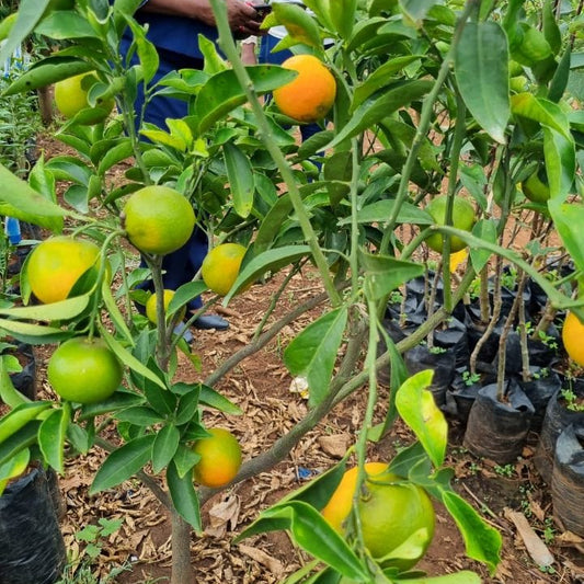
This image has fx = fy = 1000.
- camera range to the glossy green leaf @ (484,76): 0.729 metres
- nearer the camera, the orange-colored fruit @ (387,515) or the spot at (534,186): the orange-colored fruit @ (387,515)
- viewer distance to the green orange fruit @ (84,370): 0.823 metres
